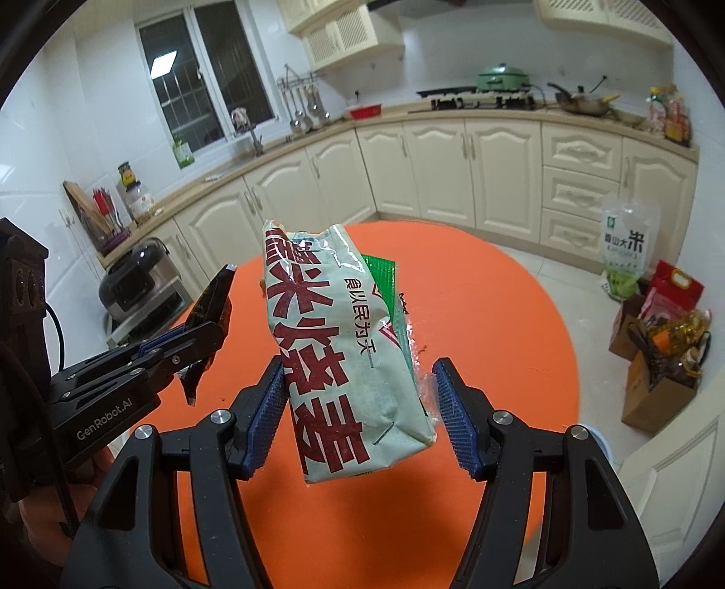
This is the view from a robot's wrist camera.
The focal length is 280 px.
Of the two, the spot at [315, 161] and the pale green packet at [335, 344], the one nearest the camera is the pale green packet at [335, 344].
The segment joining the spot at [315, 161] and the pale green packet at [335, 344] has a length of 167.4 cm.
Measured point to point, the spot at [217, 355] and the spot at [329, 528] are 25.4 cm apart.
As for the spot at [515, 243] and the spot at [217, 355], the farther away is the spot at [515, 243].
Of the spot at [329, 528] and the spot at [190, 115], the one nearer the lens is the spot at [329, 528].
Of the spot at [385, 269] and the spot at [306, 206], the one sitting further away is the spot at [306, 206].
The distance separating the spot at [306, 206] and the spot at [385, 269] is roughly 158.8 cm.
